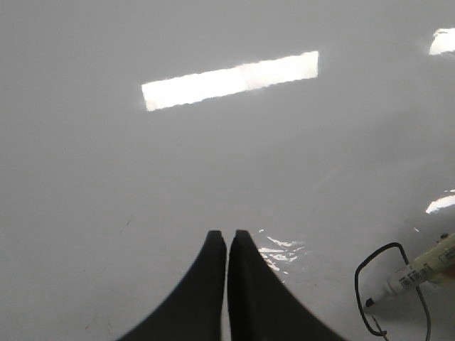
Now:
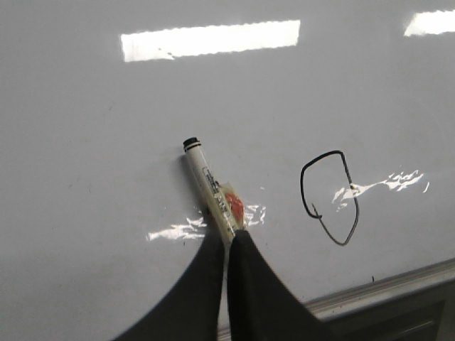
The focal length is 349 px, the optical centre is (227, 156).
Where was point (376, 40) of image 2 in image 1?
[421, 105]
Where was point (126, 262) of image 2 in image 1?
out of view
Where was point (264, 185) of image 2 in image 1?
[313, 298]
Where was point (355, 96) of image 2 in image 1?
[406, 174]
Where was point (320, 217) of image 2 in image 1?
[384, 333]
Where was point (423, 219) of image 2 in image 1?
out of view
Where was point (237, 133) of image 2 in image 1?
[274, 236]
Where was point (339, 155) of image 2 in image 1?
[397, 248]
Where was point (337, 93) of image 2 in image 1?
[385, 173]
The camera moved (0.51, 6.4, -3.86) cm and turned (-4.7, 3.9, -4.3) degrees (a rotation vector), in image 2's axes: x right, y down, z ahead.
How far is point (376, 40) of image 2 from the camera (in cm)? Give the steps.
Match in image 1: (421, 105)
Lens distortion: small
Corrected for the turn = (421, 105) rotated by (4.7, -3.9, 4.3) degrees = (398, 91)
Shift in y = 91 - 40 = 51 px
Pixels from centre = 91 - 156 = -65 px
Depth = (focal length · move down - pixels from centre · move ahead) / shift = (349 · 6.4 - (-65) · (-3.86)) / 51 = (2233.6 - 250.9) / 51 = 1982.7 / 51 = 38.9 cm
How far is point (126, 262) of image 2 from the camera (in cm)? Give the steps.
Match in image 1: out of view, so can't triangulate
Depth by eye ≈ 27.6 cm
